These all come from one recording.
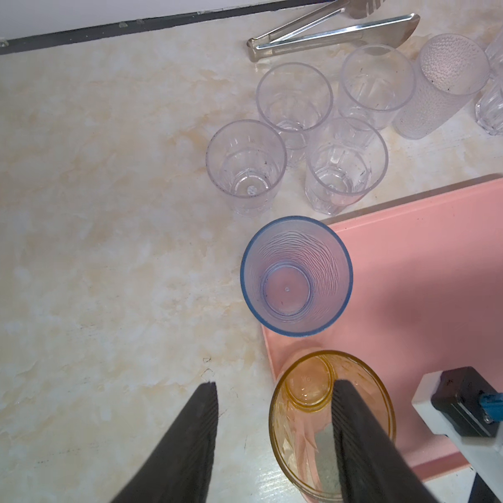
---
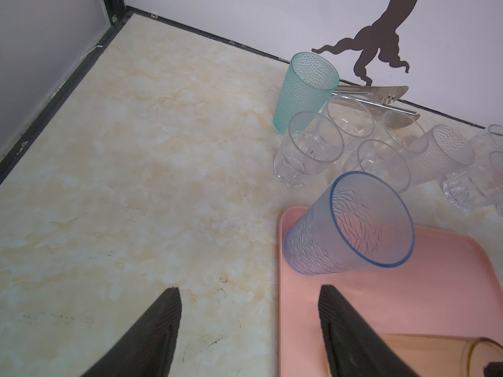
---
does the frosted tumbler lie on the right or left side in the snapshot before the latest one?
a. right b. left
a
